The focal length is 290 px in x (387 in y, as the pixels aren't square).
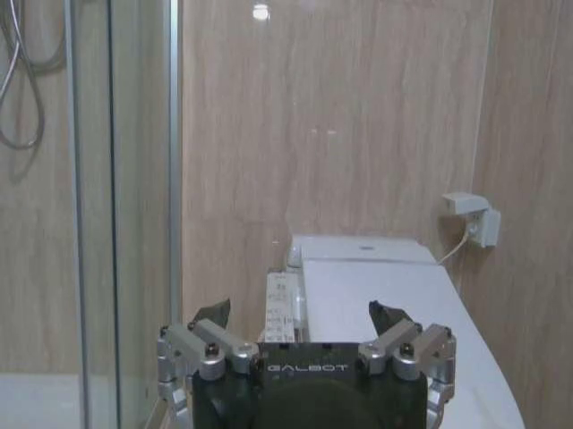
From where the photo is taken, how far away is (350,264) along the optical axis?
771 mm

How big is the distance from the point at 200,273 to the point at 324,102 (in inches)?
25.41

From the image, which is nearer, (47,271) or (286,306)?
(286,306)

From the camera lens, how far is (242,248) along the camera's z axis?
106.8 centimetres

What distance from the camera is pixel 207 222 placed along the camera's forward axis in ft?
3.431

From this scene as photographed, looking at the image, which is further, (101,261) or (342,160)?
(342,160)

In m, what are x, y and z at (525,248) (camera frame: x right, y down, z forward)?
(0.761, 0.073, 0.936)

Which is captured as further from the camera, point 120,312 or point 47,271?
point 47,271

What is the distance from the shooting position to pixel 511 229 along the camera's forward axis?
100.2cm

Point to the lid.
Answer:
(379, 284)

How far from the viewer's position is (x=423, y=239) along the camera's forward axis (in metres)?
1.104

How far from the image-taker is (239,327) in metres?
1.100

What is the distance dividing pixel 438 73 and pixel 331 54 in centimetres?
39.7

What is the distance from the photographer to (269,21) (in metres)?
0.973

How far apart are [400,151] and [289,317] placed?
64.5 centimetres

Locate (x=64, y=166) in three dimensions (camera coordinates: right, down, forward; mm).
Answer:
(-783, -136, 1000)

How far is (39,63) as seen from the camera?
37.30 inches

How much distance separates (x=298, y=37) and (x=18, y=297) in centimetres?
121.1

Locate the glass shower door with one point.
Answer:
(117,206)
